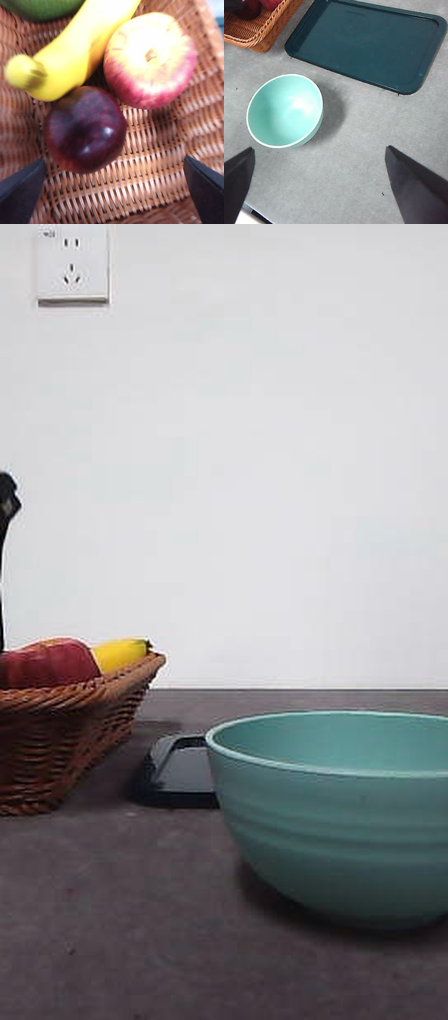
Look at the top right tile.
Question: How far away from the viewer does the bowl at (285,111) sit (cm)?
Answer: About 41.0cm.

Question: how big is the dark flat tray at (365,43) lengthwise
Report lengths in cm.
Answer: Looks like 27.1cm.

Question: Which is closest to the camera between the dark flat tray at (365,43) and the basket at (253,27)?
Answer: The dark flat tray is nearer the lens.

Question: Need depth of the plum at (246,1) from the camera. Report lengths in cm.
Answer: Estimated at 48.4cm.

